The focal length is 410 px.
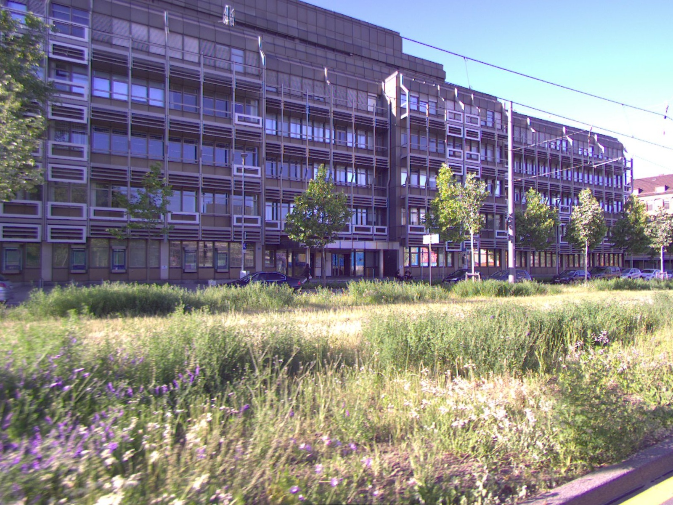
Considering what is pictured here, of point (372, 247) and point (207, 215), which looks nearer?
point (207, 215)

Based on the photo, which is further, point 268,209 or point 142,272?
point 268,209

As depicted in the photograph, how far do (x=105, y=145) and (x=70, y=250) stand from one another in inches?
307

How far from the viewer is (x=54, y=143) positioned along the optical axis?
3025 centimetres

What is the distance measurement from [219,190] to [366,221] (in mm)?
15155

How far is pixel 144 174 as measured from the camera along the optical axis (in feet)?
105

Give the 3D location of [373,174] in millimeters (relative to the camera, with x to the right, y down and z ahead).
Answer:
(4060, -8087, 44876)

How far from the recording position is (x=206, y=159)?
33.6 meters

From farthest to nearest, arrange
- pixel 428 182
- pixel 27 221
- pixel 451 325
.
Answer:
pixel 428 182
pixel 27 221
pixel 451 325

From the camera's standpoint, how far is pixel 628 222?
50.5 metres

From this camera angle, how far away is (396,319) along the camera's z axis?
22.0ft

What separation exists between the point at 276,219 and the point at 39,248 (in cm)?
1779

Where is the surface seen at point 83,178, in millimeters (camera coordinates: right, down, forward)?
(-17715, -4971, 29731)

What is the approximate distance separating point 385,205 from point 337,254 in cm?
713

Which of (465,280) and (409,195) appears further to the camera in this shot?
(409,195)

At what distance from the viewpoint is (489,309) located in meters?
7.39

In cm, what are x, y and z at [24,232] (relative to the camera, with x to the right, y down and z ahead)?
(-2132, -130, 2906)

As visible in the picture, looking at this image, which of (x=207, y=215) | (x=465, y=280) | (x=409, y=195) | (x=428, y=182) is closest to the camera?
(x=465, y=280)

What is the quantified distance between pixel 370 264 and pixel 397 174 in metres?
9.66

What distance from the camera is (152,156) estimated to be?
32.6m

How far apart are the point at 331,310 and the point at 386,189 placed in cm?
3532

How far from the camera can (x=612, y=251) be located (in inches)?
2627

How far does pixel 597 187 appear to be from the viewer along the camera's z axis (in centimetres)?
6125
